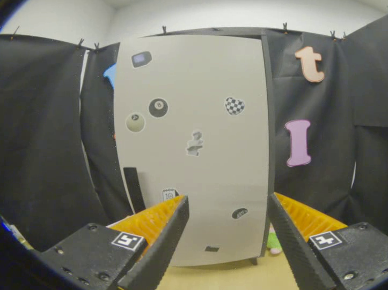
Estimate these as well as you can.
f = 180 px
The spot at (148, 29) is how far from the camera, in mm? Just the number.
994
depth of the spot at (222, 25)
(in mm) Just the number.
859
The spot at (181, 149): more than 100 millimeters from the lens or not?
Yep
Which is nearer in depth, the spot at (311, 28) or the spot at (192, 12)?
spot at (311, 28)
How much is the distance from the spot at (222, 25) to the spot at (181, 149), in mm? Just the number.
1020
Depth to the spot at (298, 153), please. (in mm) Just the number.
848
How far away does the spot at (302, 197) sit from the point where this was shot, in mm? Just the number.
887
